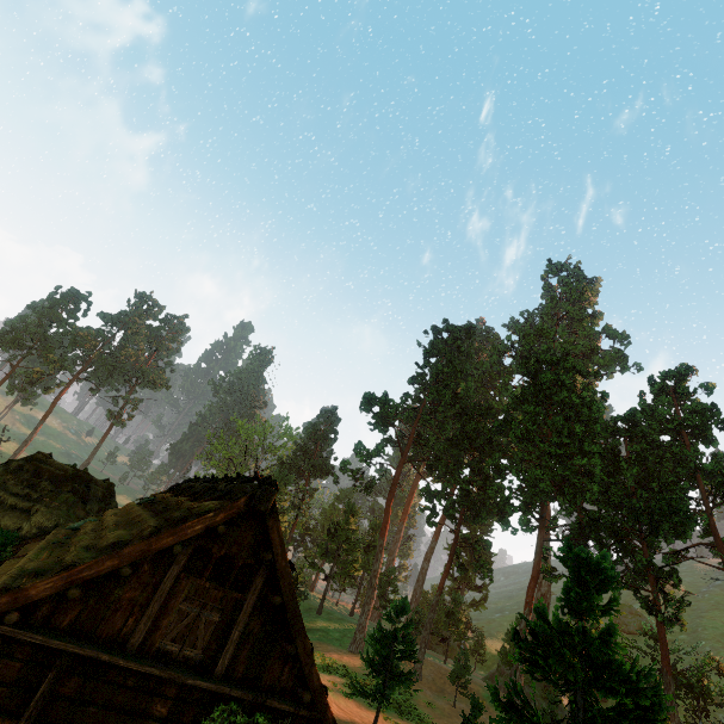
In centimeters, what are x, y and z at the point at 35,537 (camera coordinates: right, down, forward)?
(-1391, 749, 1665)

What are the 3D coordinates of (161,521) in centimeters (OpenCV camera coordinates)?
(-533, 427, 1036)

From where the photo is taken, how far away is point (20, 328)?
62698 mm

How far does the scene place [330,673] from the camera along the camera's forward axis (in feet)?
89.2

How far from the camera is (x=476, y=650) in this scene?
137ft

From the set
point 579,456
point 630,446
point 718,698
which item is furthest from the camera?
point 718,698

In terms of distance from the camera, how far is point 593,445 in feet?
98.5

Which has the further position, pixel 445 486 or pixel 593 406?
pixel 445 486

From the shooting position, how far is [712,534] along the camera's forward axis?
92.0ft

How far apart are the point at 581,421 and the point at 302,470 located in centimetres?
3622

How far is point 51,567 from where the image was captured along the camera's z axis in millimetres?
8501

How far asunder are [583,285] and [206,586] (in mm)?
64397

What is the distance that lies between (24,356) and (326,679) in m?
61.9

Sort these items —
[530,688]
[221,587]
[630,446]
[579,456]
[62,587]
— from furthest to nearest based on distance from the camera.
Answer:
[530,688], [630,446], [579,456], [221,587], [62,587]

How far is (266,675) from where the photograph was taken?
967 centimetres

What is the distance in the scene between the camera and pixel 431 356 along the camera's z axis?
4615 centimetres

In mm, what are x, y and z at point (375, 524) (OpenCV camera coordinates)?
(1840, 21612, 51156)

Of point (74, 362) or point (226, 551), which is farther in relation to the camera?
point (74, 362)

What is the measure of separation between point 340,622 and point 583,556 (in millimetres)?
35503

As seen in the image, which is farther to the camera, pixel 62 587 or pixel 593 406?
pixel 593 406

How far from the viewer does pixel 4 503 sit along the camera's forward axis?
17.7 meters

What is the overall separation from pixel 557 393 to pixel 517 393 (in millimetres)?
13885

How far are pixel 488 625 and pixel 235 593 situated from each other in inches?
2708
